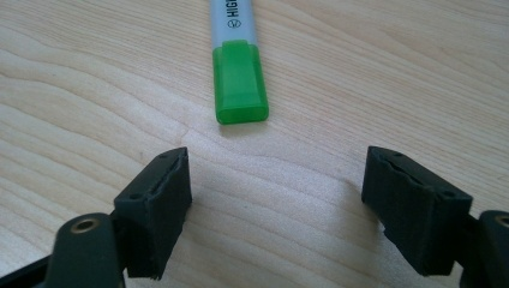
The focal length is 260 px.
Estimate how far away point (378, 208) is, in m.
0.08
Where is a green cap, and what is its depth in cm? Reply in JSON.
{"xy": [239, 78], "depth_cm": 12.2}
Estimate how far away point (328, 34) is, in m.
0.16
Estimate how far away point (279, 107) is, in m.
0.13
